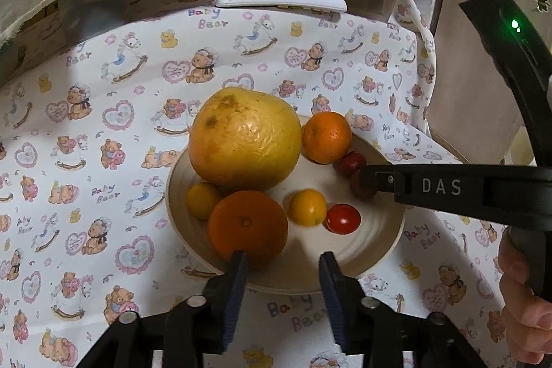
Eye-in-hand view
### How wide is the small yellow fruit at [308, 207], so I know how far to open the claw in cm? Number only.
3.0

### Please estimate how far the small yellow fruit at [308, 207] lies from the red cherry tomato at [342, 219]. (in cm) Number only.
2.7

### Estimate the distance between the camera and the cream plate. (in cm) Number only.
15.4

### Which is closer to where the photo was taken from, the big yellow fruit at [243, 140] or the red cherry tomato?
big yellow fruit

